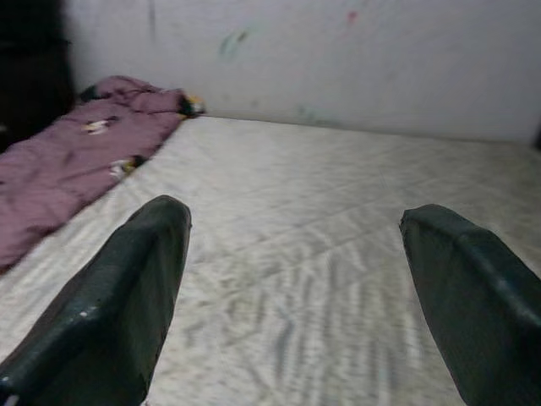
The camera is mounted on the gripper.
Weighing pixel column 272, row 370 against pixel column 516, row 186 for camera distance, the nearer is pixel column 272, row 370.
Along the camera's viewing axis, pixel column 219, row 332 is 21.6 in out.
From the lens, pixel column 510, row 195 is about 36.9 in away.
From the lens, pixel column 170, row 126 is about 48.8 in away.
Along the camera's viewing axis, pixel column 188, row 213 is 3.9 in out.
